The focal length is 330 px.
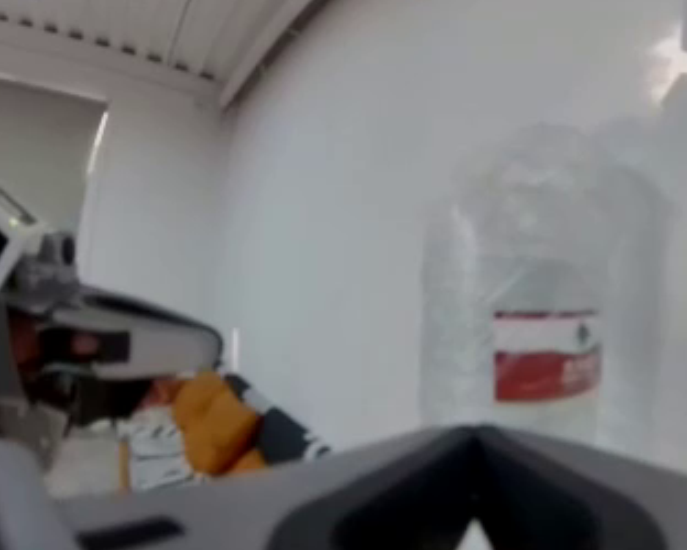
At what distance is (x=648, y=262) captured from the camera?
0.341m

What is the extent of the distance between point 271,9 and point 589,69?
2199 mm

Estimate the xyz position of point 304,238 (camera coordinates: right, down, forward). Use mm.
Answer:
(-152, -140, 1350)

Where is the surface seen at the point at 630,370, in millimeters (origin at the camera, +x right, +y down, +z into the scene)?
(414, 157, 355)

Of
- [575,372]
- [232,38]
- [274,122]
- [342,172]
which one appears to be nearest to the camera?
[575,372]

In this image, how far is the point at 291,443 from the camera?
48.02 inches

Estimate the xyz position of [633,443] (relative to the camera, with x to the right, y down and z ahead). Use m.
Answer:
(0.413, 0.277, 0.339)

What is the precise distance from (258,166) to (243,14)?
1.073 meters

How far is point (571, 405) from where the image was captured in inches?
11.61

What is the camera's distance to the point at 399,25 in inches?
38.57

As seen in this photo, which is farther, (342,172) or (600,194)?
(342,172)

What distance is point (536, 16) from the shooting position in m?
0.531

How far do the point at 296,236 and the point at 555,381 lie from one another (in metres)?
1.239

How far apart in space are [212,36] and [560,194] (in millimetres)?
2834

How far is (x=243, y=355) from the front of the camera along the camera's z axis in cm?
198.0

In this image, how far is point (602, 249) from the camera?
32.6 cm

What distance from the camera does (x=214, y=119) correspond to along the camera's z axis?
2.954m

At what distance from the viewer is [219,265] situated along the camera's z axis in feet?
8.681

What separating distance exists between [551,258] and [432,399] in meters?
0.231

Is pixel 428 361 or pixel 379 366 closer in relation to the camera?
pixel 428 361

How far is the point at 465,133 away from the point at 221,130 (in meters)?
2.836

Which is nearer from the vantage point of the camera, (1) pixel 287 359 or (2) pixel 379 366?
(2) pixel 379 366

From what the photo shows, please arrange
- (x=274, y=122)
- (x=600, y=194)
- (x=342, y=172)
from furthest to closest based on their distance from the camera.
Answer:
(x=274, y=122) → (x=342, y=172) → (x=600, y=194)
